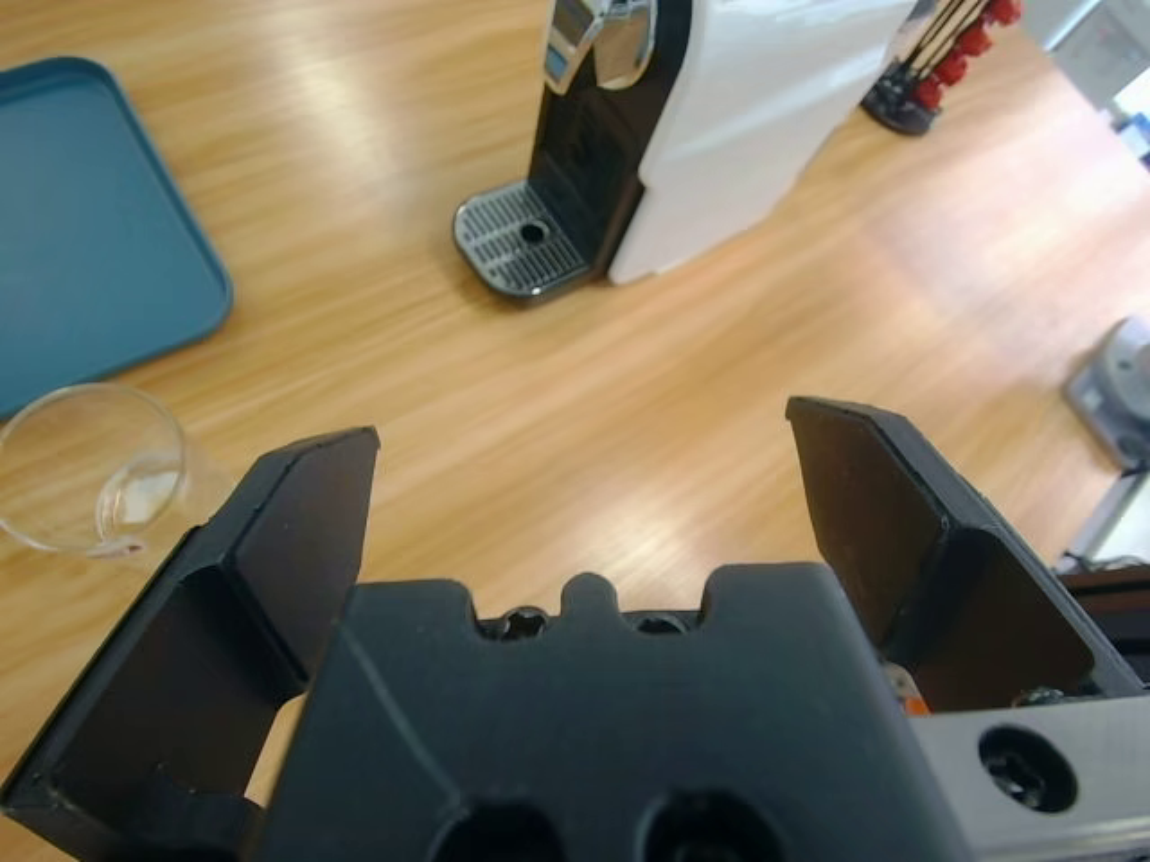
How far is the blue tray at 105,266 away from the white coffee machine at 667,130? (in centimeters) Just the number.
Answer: 33.6
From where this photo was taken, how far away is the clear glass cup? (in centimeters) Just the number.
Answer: 28.2
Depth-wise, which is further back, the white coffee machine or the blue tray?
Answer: blue tray
